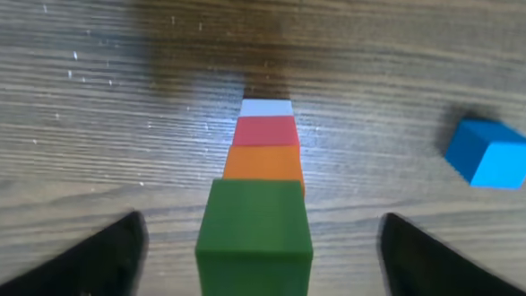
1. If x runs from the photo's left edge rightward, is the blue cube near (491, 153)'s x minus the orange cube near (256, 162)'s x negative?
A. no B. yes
A
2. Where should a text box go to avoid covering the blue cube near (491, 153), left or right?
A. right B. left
B
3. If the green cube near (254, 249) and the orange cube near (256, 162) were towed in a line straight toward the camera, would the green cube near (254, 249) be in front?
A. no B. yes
B
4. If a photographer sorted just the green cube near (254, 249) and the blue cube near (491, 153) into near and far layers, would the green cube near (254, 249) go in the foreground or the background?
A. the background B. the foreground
B
